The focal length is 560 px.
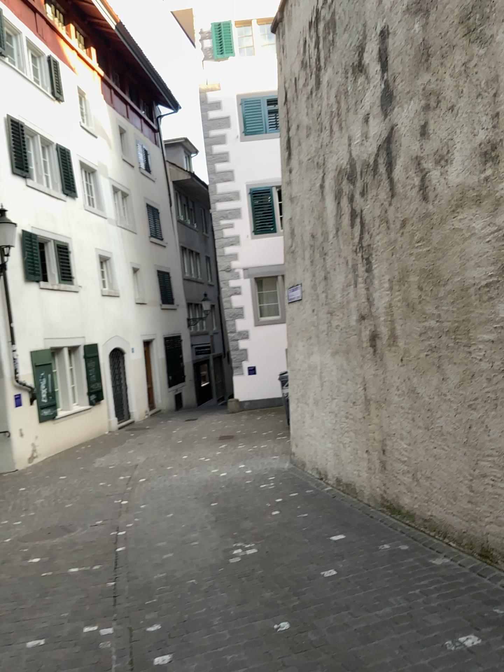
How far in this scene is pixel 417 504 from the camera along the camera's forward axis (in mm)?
4676

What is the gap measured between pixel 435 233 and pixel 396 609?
97.1 inches

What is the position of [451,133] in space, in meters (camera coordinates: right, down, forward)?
(1.33, -1.29, 3.73)

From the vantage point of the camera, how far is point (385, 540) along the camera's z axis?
4.43m

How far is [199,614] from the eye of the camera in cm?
361

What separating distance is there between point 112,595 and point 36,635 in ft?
2.17

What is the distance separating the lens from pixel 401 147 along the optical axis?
4.43 metres

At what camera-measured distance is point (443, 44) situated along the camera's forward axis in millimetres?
3809

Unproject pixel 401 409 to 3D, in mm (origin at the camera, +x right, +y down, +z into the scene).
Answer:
(1310, 702, 4898)

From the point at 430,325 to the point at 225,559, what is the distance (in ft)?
8.17

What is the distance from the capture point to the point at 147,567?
468 centimetres

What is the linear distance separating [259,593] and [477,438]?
1.78 meters

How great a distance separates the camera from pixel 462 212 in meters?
3.66

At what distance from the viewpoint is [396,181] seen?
15.0ft

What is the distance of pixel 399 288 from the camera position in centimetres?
475

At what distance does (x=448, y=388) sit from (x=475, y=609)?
57.5 inches

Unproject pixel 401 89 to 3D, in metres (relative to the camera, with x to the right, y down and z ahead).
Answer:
(1.17, -1.86, 4.38)
